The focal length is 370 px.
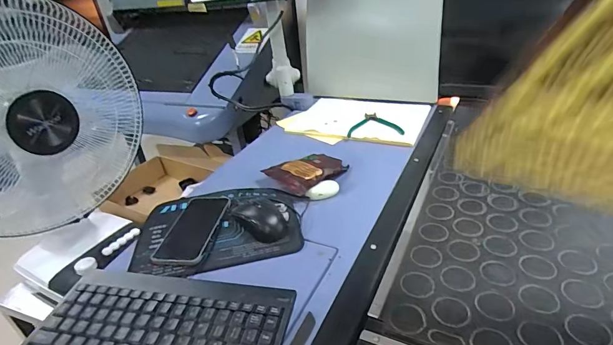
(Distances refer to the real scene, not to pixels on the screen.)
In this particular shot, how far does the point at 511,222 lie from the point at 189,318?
46.3 centimetres

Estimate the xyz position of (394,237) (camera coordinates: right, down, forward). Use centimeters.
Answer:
(13.1, 9.6, 55.1)

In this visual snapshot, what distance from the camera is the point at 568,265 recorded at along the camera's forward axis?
47.3 centimetres

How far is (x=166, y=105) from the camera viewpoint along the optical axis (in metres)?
1.578

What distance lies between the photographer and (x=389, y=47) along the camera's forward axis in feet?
3.294

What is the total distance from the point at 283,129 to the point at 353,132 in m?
0.177

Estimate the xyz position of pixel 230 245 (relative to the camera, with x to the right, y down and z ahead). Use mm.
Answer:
(-116, 112, 572)

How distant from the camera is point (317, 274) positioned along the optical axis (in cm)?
50.0

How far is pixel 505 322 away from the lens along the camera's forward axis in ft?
1.347

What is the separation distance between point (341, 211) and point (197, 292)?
27.0 centimetres

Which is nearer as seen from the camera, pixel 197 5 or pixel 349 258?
pixel 349 258

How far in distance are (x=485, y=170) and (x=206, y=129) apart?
124.1 cm

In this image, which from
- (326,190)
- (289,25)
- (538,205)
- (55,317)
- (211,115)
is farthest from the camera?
(289,25)

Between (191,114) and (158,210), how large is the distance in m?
0.976

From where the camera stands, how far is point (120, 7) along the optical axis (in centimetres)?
208.9

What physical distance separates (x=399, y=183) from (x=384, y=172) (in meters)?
0.054

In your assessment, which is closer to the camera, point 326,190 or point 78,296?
point 78,296

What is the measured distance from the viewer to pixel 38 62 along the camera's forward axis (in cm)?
80.8

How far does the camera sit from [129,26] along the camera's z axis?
217.0 centimetres

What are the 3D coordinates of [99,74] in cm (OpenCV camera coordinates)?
(-46.2, -21.8, 83.1)

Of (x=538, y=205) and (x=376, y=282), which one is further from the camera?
(x=538, y=205)

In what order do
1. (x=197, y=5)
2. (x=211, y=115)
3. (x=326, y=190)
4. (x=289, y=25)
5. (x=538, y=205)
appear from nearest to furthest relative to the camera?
1. (x=538, y=205)
2. (x=326, y=190)
3. (x=197, y=5)
4. (x=211, y=115)
5. (x=289, y=25)

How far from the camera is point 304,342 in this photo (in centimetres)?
41.3
